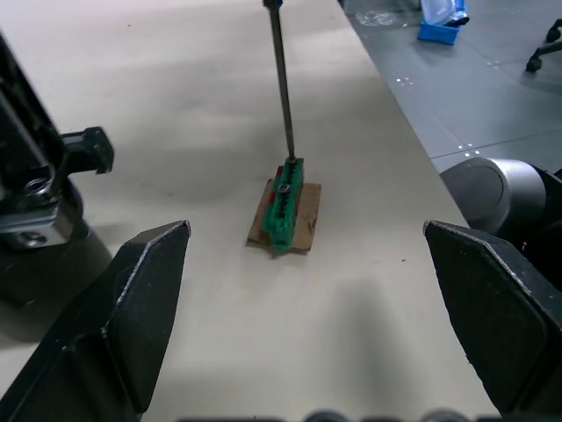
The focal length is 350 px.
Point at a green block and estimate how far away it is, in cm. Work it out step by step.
Pixel: (279, 217)
Opposite edges: (270, 201), (298, 206)
Size in pixels = sqrt((298 - 270)^2 + (206 - 201)^2) = 28 px
Physical size ≈ 1.2 cm
Depth = focal length * physical size / size in pixels = 350 * 1.2 / 28 = 15.0 cm
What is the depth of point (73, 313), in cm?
6.0
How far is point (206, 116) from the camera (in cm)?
20.7
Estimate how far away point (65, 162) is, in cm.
9.8
